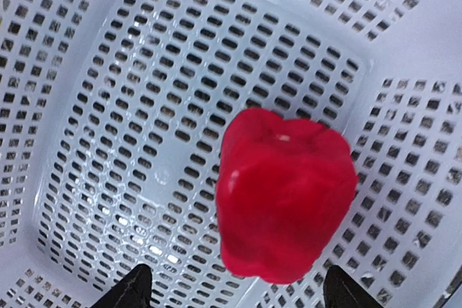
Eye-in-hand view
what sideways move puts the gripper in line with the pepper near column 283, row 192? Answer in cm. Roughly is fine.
2 cm to the right
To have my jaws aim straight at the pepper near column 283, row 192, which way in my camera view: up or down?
up
